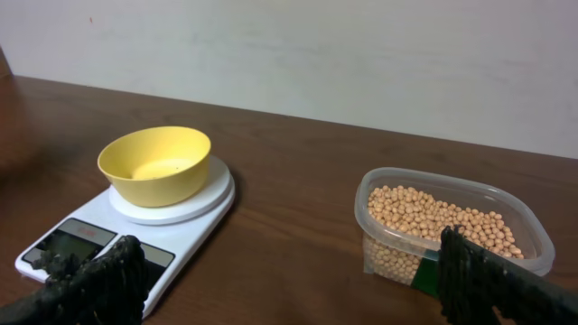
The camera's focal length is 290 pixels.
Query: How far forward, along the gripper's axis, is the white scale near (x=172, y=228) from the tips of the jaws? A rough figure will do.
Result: Roughly 18 cm ahead of the tips.
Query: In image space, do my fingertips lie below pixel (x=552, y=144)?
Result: Yes.
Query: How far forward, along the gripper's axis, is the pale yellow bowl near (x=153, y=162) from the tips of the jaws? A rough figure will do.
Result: Roughly 26 cm ahead of the tips.
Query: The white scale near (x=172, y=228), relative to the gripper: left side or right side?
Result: It's left for the white scale near (x=172, y=228).
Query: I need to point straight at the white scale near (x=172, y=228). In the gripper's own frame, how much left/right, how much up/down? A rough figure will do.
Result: Aligning the claw with the white scale near (x=172, y=228) in the gripper's frame takes 12 cm to the left and 12 cm down.
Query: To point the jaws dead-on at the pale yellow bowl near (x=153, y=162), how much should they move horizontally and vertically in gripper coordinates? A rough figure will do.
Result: It's 17 cm to the left and 8 cm down.
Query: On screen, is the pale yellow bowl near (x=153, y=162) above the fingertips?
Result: Yes.
